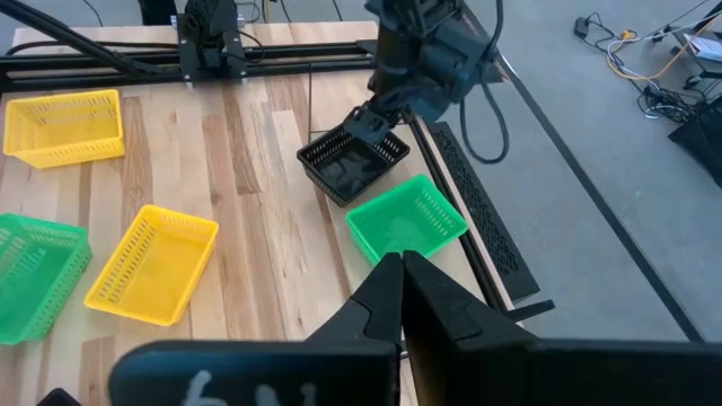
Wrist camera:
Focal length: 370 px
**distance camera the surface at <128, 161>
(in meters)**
Roughly 0.621 m from the viewpoint.

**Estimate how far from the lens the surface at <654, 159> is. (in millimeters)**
Close to 2220 mm.

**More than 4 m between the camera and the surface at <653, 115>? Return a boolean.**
false

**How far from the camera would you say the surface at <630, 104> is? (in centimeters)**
Depth: 248.8 cm.

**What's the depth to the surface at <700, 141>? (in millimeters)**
Looks like 2235 mm.

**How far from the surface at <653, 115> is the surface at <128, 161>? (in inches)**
Roughly 120.5 in in a straight line.

